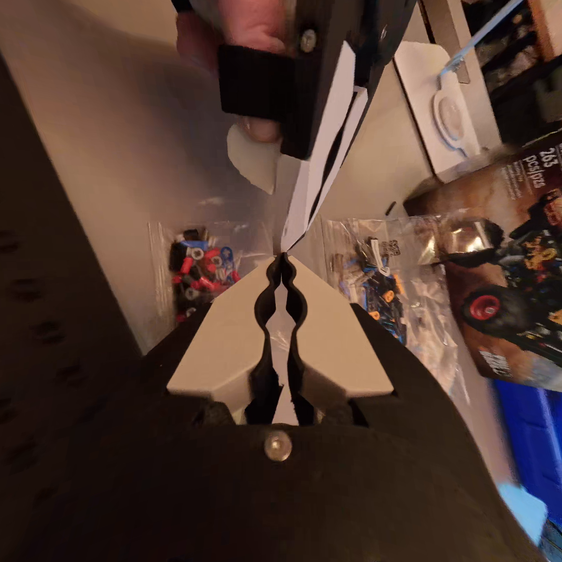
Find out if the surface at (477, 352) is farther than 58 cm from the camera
No
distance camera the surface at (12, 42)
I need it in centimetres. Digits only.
12.5
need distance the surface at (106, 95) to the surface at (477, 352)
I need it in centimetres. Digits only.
44.5
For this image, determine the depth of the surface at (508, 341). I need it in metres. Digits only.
0.272
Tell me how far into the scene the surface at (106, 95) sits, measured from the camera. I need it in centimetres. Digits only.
14.4
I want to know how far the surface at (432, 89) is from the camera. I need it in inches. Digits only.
13.4
